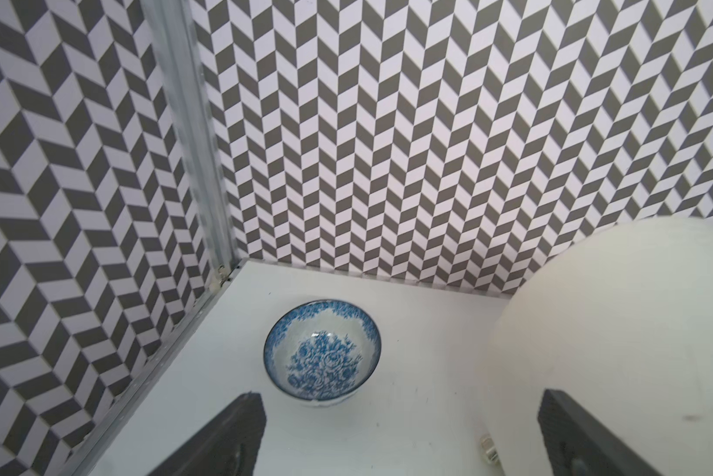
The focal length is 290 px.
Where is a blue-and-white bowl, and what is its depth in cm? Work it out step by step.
Location: (323, 340)
Endpoints: (285, 314), (359, 386)
Size in the image = √((359 - 285)² + (386 - 314)²) = 103 px
Actual size ≈ 11.7 cm
Depth = focal length × actual size / size in the image = 290 × 11.7 / 103 = 32.9 cm
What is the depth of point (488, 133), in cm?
38.7
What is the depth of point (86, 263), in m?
0.279
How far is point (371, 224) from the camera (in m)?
0.471
